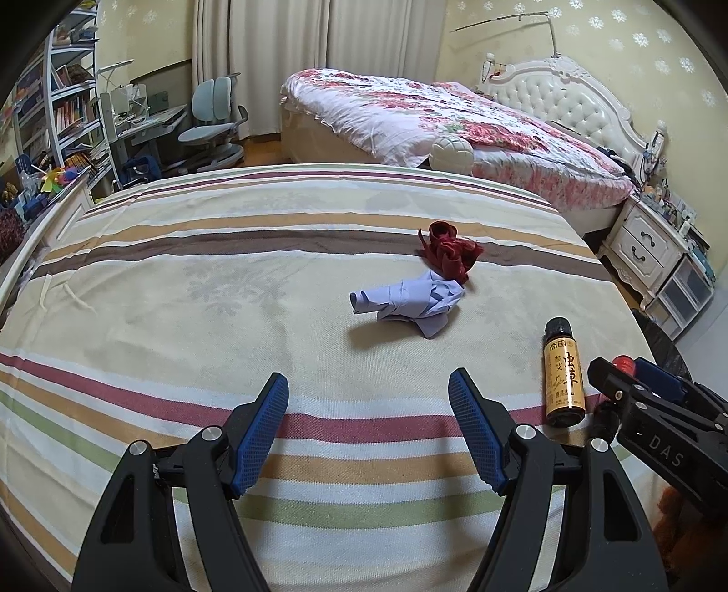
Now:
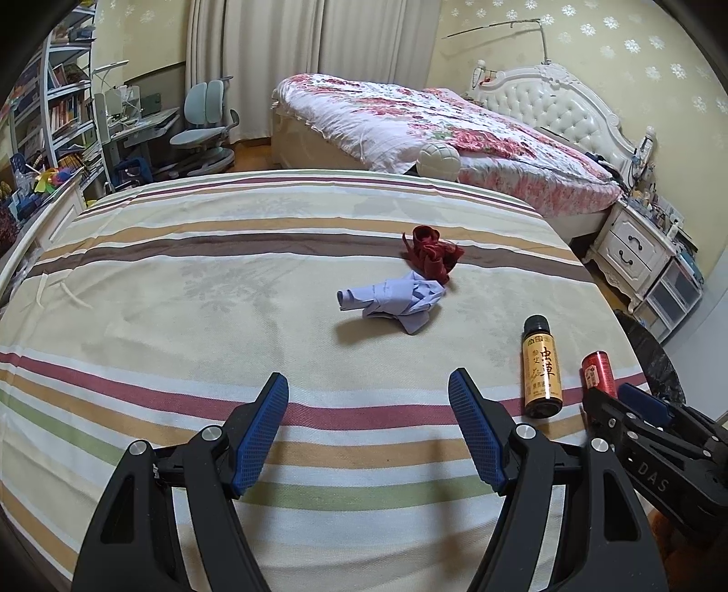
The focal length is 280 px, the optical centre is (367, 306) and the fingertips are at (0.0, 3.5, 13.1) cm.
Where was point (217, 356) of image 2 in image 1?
[222, 362]
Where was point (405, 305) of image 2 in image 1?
[423, 308]
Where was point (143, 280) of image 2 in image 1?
[146, 281]
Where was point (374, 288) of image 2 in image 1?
[389, 290]
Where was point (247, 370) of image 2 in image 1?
[253, 378]
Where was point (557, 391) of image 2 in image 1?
[580, 399]
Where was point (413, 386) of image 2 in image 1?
[431, 395]
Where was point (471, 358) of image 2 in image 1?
[491, 364]
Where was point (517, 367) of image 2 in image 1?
[538, 373]
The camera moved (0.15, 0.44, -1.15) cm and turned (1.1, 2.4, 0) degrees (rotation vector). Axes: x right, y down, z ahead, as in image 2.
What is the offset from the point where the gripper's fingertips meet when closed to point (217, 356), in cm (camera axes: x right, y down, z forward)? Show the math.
Match in image 1: (222, 362)
Lens distortion: large, but it has little effect on this depth
Without the rotation = (222, 362) rotated by (-1.1, -2.4, 0) degrees = (206, 369)
Shift in y = 369 − 356 = 13 px
Pixels from centre = 369 − 306 = 63 px
Depth = (focal length × move down − pixels from centre × move ahead) ÷ shift = (280 × 0.44 − 63 × (-1.15)) ÷ 13 = (123.2 − (-72.45)) ÷ 13 = 195.65 ÷ 13 = 15.1 cm
Right of the camera ≈ -9.2 cm
Down from the camera ≈ 3.0 cm
From the fingertips = (right, down, depth) − fingertips = (-9.2, 3.0, 15.1) − (0.0, 3.5, 13.1) = (-9.2, -0.5, 2.0) cm
Would the fingertips close on that exact spot? no
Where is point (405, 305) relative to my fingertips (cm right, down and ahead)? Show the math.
Match in image 1: (423, 308)
Lens distortion: small
Without the rotation = (423, 308) rotated by (-1.1, -2.4, 0) degrees = (411, 313)
Shift in y = 313 − 305 = 8 px, too small to triangulate
Depth ≈ 17.1 cm
Right of the camera = (x − centre x) × depth ÷ focal length = (405 − 367) × 17.1 ÷ 280 = 2.3 cm
Down from the camera = (y − centre y) × depth ÷ focal length = (305 − 306) × 17.1 ÷ 280 = -0.1 cm
From the fingertips = (right, down, depth) − fingertips = (2.3, -0.1, 17.1) − (0.0, 3.5, 13.1) = (2.3, -3.6, 4.0) cm
Would the fingertips close on that exact spot? no
